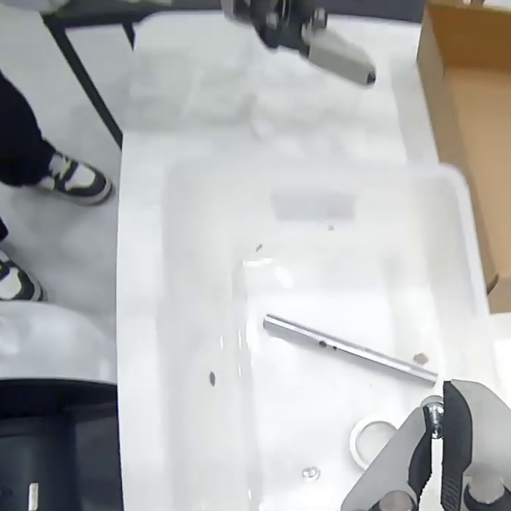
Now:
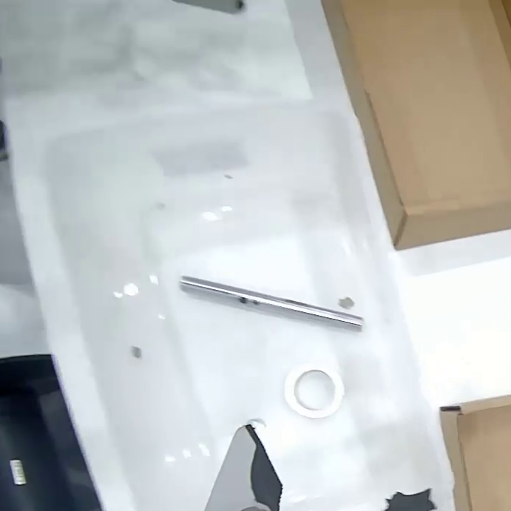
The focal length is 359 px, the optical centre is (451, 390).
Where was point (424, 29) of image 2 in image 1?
out of view
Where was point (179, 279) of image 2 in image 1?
[263, 316]
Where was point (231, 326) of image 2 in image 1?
[305, 368]
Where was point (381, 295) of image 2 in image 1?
[455, 355]
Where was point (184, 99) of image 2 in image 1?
[297, 159]
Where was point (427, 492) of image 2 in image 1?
out of view
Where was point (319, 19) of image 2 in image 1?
[422, 111]
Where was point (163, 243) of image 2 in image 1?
[256, 281]
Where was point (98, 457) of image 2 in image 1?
[140, 489]
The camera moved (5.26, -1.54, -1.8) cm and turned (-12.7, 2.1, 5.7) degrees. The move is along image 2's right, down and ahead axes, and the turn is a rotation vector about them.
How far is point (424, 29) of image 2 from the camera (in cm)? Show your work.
In image 1: out of view, so can't triangulate
Depth by eye ≈ 36.4 cm
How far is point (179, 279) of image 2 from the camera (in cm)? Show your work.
In image 1: (263, 316)
Lens distortion: too large to triangulate
Depth by eye ≈ 29.6 cm
